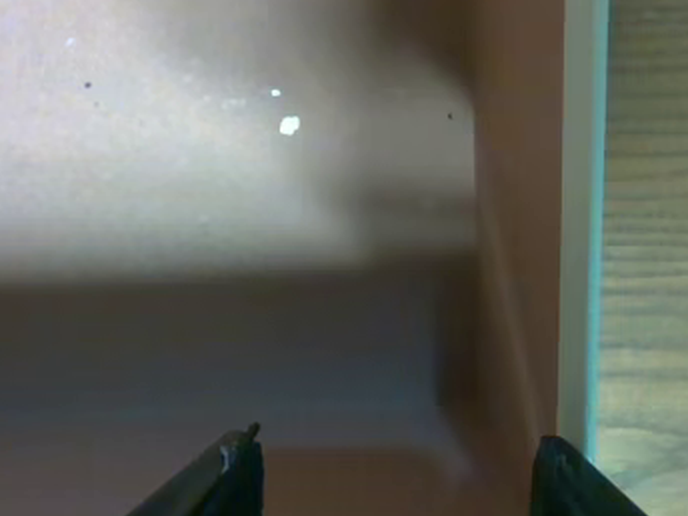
measured depth of the surface at [227, 11]	6.3 inches.
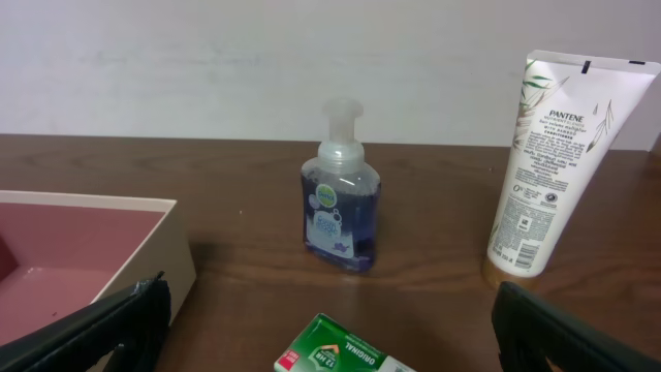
measured depth of the surface at [174, 141]	24.3 inches.
